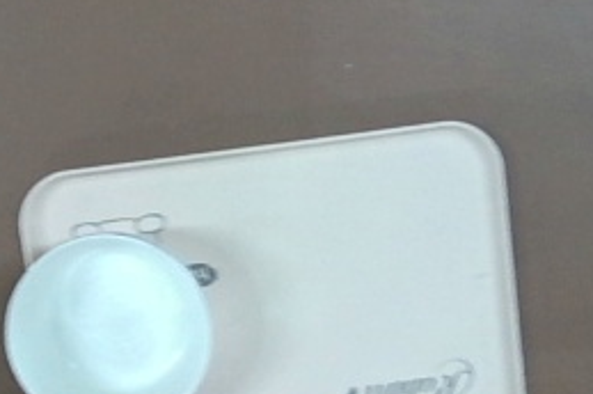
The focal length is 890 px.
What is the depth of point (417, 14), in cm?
55.7
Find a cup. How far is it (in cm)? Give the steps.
Location: (111, 335)
Edge pixels: (5, 333), (211, 333)
Span in pixels = 211 − 5 = 206 px
Actual span ≈ 12.1 cm
Distance from the camera = focal length × actual span / span in pixels = 890 × 12.1 / 206 = 52.3 cm
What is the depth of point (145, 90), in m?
0.560
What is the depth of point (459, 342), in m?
0.582
